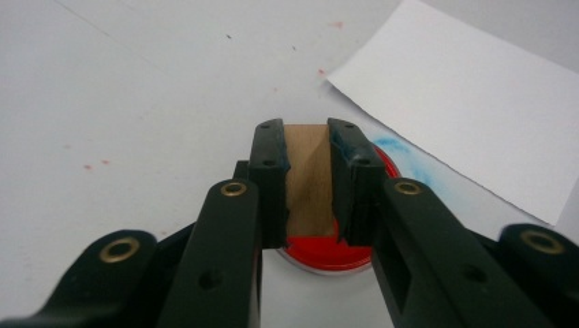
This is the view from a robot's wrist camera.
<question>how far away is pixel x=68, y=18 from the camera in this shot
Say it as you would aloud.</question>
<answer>two hundred forty millimetres</answer>
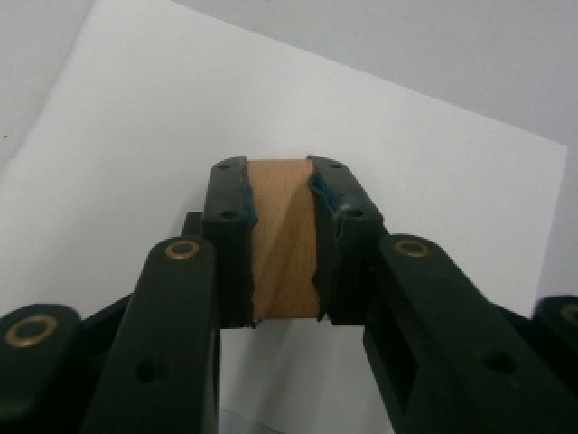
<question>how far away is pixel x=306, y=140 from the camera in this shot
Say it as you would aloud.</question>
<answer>one hundred thirteen millimetres</answer>
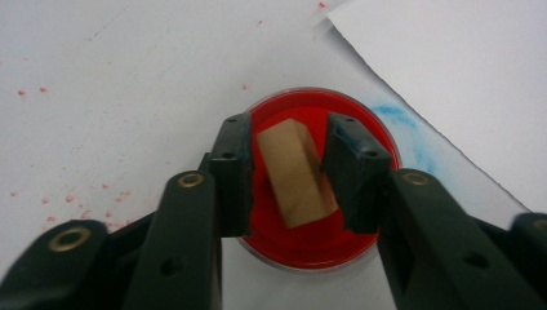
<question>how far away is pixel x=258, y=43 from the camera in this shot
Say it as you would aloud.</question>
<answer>one hundred forty-four millimetres</answer>
